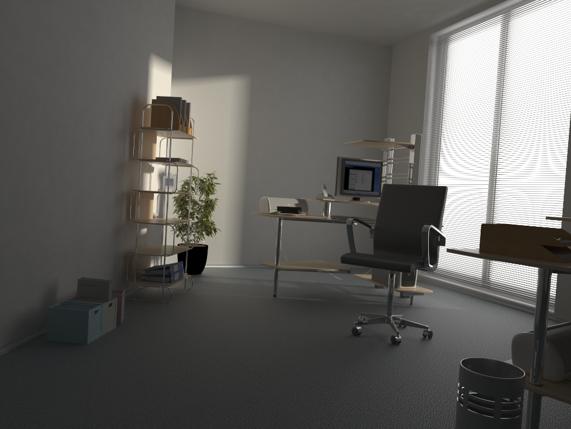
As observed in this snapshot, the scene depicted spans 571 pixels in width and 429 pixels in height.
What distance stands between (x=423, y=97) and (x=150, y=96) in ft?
10.8

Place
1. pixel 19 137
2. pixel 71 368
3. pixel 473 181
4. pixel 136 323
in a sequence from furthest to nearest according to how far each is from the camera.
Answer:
1. pixel 473 181
2. pixel 136 323
3. pixel 19 137
4. pixel 71 368

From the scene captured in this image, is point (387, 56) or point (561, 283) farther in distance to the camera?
point (387, 56)

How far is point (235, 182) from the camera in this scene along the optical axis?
6000mm

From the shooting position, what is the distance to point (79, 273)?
11.0 ft

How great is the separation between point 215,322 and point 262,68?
142 inches

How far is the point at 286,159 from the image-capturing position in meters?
6.22

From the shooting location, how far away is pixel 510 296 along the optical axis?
4788mm

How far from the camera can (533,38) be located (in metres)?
4.71

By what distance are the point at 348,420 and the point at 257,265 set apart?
13.6ft

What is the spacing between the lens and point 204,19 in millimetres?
5758

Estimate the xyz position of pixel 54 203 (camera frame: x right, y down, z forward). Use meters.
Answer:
(-1.40, -0.07, 3.01)

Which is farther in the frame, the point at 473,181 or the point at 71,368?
the point at 473,181

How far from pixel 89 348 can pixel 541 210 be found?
3968 millimetres

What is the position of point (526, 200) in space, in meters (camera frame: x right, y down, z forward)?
(2.30, -0.13, 4.72)

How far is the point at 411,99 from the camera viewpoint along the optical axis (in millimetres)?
6207

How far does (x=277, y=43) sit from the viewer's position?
609 centimetres

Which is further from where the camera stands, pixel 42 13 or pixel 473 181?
pixel 473 181

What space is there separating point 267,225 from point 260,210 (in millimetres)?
1600

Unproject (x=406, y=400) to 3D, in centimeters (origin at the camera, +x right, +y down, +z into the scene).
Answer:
(56, 86, 230)

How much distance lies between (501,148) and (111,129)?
12.3 feet

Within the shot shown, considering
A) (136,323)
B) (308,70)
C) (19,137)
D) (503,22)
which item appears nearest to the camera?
(19,137)

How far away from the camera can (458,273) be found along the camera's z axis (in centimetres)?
552
